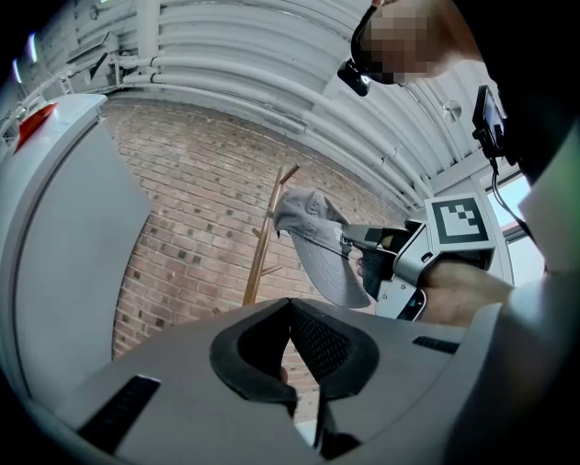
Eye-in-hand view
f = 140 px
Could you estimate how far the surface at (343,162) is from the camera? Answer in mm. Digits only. 1335
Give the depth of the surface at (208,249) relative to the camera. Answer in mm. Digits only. 634
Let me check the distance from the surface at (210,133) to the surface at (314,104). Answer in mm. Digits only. 974
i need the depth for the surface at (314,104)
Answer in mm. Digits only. 1021
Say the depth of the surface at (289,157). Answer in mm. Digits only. 1066
